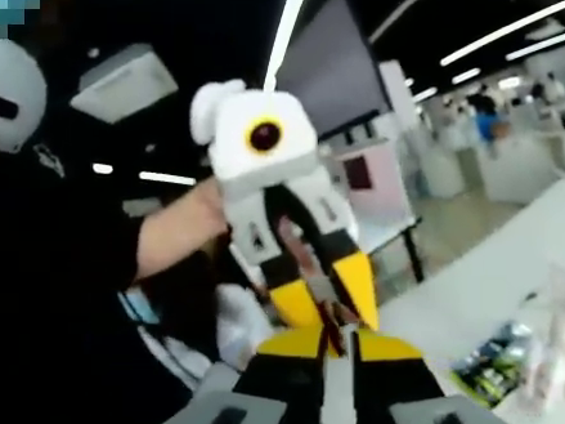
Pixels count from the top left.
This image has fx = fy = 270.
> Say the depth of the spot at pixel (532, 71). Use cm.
Estimated at 254.9 centimeters.
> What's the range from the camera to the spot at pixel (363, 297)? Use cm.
I'd say 13.9 centimeters.
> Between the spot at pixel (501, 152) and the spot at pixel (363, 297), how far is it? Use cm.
Straight line: 292.3 centimeters.
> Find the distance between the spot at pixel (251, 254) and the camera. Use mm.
The spot at pixel (251, 254) sits about 171 millimeters away.
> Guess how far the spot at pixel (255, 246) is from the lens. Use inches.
Depth: 6.9 inches.
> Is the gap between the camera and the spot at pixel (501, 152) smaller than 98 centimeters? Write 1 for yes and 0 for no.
0
